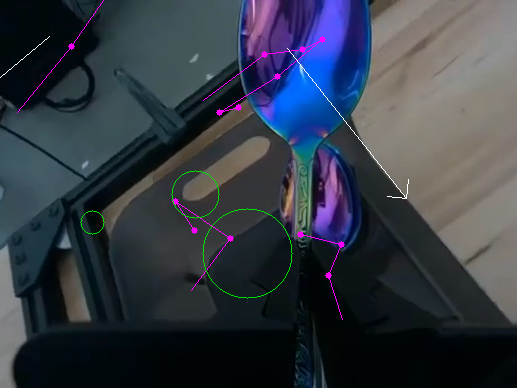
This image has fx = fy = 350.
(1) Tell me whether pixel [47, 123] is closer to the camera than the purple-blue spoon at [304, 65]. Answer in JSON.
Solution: {"value": false}
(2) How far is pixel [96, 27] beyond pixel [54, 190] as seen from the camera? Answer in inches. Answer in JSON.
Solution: {"value_in": 17.9}
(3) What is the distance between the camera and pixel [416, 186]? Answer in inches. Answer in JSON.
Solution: {"value_in": 8.4}
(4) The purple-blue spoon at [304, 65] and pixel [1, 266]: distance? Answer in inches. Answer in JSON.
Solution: {"value_in": 13.5}
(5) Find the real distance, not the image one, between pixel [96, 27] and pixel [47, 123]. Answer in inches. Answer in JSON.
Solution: {"value_in": 26.8}
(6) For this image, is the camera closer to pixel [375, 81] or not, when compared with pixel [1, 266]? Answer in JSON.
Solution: {"value": true}
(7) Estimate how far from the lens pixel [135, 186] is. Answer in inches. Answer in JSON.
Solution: {"value_in": 12.1}
